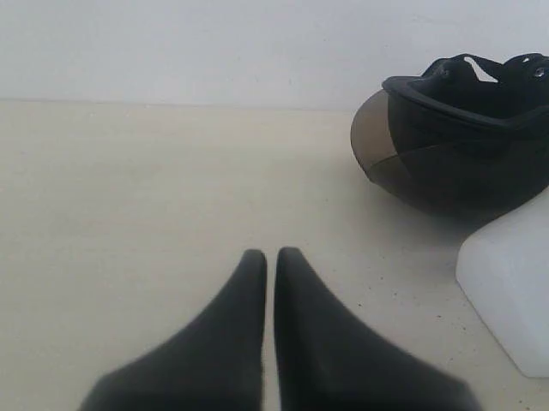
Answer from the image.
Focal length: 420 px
**Question:** Could you work out how far sideways the hand needs to shift to line up with the black helmet at (481, 162)?
[a] 16 centimeters to the left [b] 16 centimeters to the right
**Answer:** b

**Question:** Along the direction of approach, how far does the black helmet at (481, 162) lie ahead of the tips?
[a] 56 centimeters [b] 35 centimeters [c] 21 centimeters [d] 92 centimeters
**Answer:** c

